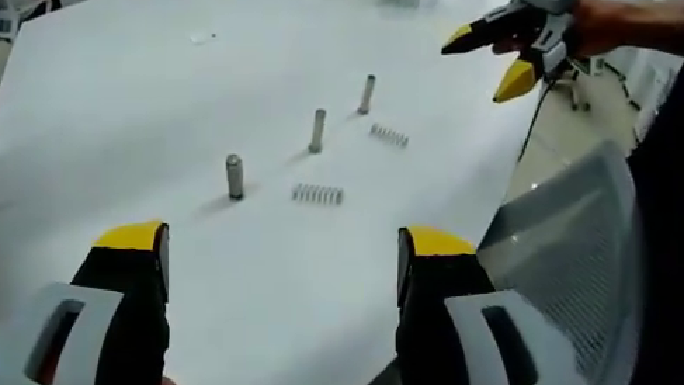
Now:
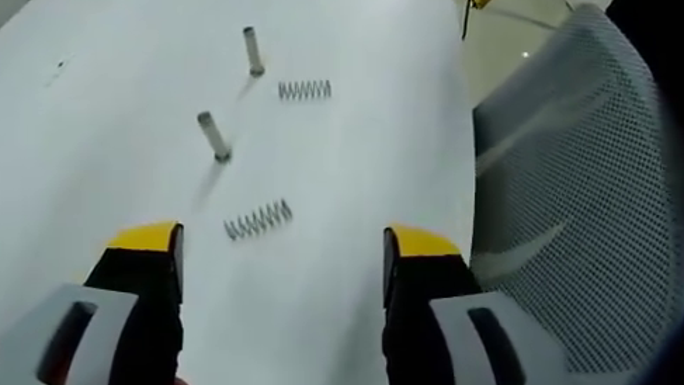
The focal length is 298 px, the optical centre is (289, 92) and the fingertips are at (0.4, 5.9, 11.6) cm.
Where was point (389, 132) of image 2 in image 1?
[433, 188]
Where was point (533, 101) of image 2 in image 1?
[544, 211]
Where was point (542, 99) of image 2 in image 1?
[552, 211]
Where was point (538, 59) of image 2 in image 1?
[558, 178]
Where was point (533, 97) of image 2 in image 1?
[545, 208]
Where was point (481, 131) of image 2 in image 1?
[498, 223]
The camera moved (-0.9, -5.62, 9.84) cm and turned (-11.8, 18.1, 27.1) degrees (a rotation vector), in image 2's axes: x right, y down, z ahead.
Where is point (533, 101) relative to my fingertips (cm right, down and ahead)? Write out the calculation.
Match in image 1: (544, 211)
Lens distortion: too large to triangulate
Depth by eye: about 19.8 cm
Right of the camera: about 21.6 cm
Down from the camera: about 0.8 cm
From the fingertips = (right, down, depth) - fingertips = (21.6, 0.8, 19.8) - (0.4, 5.9, 11.6) = (21.2, -5.1, 8.2) cm
Is that point where the fingertips would close? no
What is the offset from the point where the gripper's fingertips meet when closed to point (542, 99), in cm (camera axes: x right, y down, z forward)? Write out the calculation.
Match in image 1: (552, 211)
Lens distortion: too large to triangulate
Depth by eye: about 18.8 cm
Right of the camera: about 22.0 cm
Down from the camera: about 0.5 cm
From the fingertips = (right, down, depth) - fingertips = (22.0, 0.5, 18.8) - (0.4, 5.9, 11.6) = (21.6, -5.4, 7.2) cm
Is that point where the fingertips would close? no
